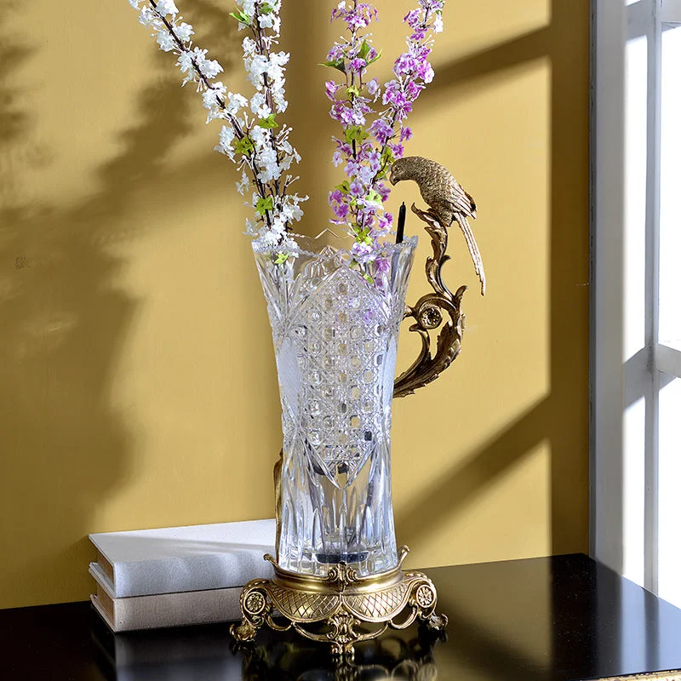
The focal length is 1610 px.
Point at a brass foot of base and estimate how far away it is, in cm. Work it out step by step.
Position in the image: (339, 604)
Opposite edges: (242, 609), (436, 601)
Span in the image = sqrt((436 - 242)^2 + (609 - 601)^2) = 194 px
Real span: about 17.5 cm
Distance from the camera = focal length * real span / span in the image = 1610 * 17.5 / 194 = 145.2 cm
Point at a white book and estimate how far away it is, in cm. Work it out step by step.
Position in the image: (185, 557)
Opposite edges: (100, 565), (273, 548)
Span in the image = sqrt((273 - 100)^2 + (565 - 548)^2) = 174 px
Real span: about 16.6 cm
Distance from the camera = focal length * real span / span in the image = 1610 * 16.6 / 174 = 153.6 cm
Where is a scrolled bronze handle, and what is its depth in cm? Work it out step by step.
Position in the image: (433, 316)
Opposite edges: (426, 384), (433, 214)
Span in the image = sqrt((433 - 426)^2 + (384 - 214)^2) = 170 px
Real span: about 15.6 cm
Distance from the camera = focal length * real span / span in the image = 1610 * 15.6 / 170 = 147.7 cm
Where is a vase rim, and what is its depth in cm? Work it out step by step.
Position in the image: (327, 244)
Opposite edges: (252, 246), (417, 243)
Span in the image = sqrt((417 - 252)^2 + (246 - 243)^2) = 165 px
Real span: about 15.3 cm
Distance from the camera = focal length * real span / span in the image = 1610 * 15.3 / 165 = 149.3 cm
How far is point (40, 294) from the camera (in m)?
1.578
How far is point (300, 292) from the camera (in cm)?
142.8
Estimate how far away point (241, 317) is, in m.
1.639
